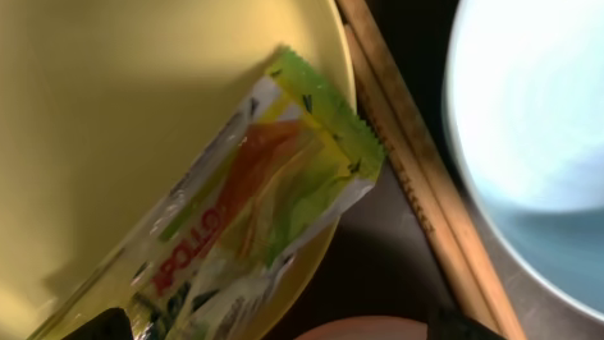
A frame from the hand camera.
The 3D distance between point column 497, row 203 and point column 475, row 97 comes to 1.4 inches.
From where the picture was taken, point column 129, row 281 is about 5.3 inches away.
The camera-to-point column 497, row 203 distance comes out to 5.4 inches.
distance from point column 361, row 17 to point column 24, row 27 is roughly 4.8 inches
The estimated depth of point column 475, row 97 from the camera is 5.3 inches.
